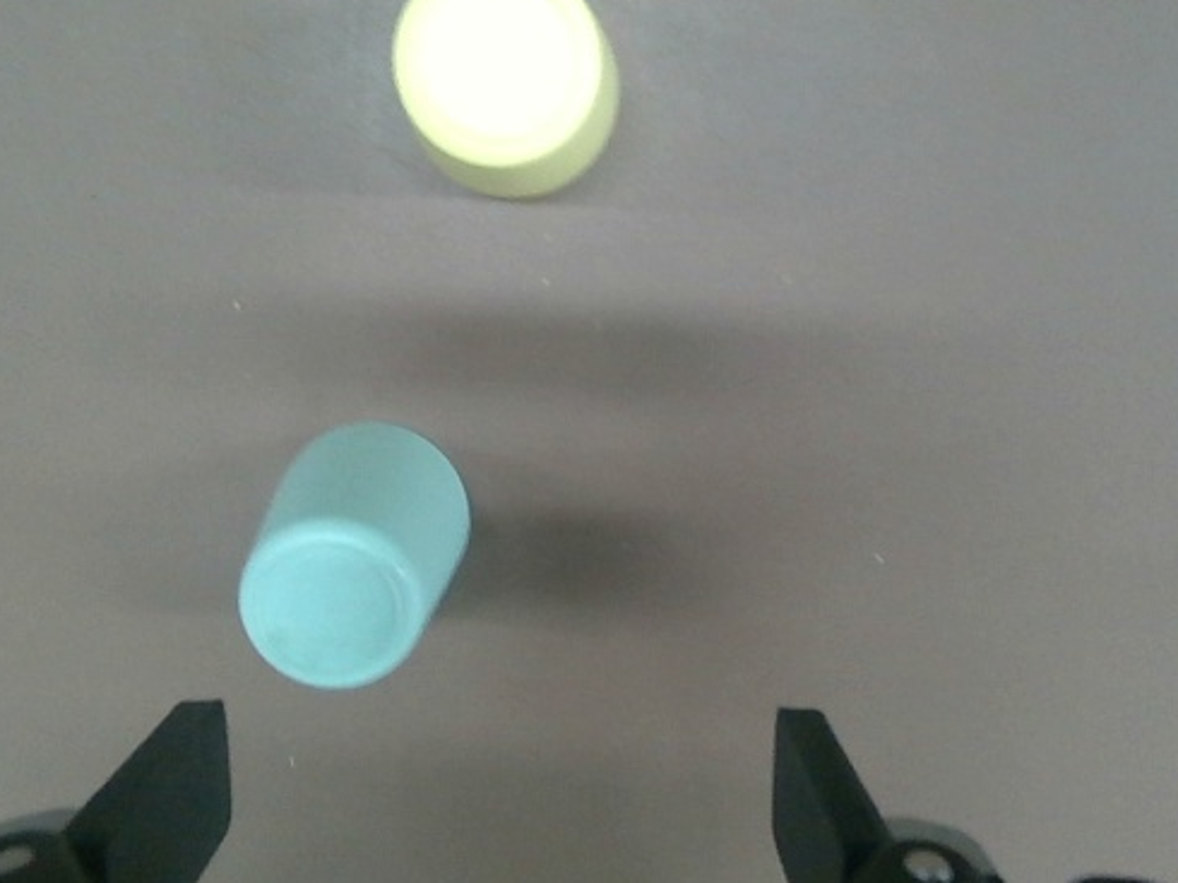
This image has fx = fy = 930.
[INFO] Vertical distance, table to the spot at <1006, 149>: 0.0 centimeters.
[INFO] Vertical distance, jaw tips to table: 19.7 centimeters.
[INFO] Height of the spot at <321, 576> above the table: 8.4 centimeters.
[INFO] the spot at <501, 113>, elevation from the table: 8.0 centimeters.
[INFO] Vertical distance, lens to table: 34.4 centimeters.
